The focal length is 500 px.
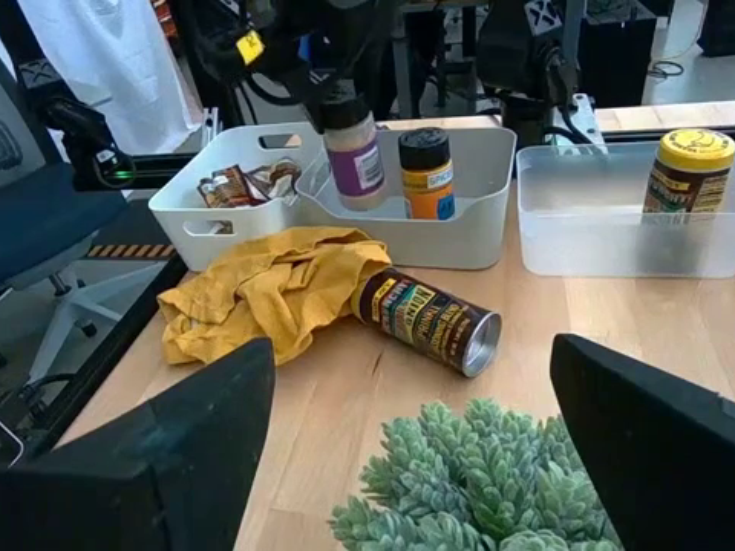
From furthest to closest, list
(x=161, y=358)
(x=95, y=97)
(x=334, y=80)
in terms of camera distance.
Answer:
1. (x=95, y=97)
2. (x=161, y=358)
3. (x=334, y=80)

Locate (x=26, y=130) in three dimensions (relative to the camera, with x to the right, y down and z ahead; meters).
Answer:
(-1.161, -0.493, 1.680)

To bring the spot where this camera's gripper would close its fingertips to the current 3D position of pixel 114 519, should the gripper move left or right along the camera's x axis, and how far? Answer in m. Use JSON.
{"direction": "left", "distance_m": 0.036}

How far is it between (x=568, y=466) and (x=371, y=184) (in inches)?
12.37

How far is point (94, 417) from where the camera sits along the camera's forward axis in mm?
389

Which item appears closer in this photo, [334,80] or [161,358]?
[334,80]

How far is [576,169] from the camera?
51.6 centimetres

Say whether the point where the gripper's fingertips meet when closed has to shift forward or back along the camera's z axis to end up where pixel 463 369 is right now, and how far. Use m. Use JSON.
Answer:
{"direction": "forward", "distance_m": 0.239}

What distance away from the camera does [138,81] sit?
2911 millimetres

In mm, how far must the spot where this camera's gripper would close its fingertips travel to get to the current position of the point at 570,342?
33

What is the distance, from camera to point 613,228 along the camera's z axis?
391 mm

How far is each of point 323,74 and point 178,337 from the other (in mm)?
235

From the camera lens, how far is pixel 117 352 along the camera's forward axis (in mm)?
444

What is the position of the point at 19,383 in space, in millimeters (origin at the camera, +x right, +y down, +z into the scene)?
(-1162, 360, 1647)

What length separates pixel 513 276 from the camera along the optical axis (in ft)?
1.461

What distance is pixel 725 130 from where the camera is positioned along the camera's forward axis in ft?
1.834

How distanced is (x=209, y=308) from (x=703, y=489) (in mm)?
382

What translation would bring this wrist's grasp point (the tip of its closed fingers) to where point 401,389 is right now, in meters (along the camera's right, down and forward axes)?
(0.015, 0.065, 0.256)

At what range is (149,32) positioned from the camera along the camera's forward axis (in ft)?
9.795

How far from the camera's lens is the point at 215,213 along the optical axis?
0.465m

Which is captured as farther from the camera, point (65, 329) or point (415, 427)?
point (65, 329)

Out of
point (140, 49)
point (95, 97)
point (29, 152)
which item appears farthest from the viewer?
point (140, 49)

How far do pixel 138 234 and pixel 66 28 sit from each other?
3.633ft

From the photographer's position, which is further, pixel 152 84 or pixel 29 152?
pixel 152 84

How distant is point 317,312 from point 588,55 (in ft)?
7.537

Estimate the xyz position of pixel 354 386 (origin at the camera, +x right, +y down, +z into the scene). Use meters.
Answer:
(-0.010, 0.083, 0.374)

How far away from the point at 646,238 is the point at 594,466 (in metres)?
0.352
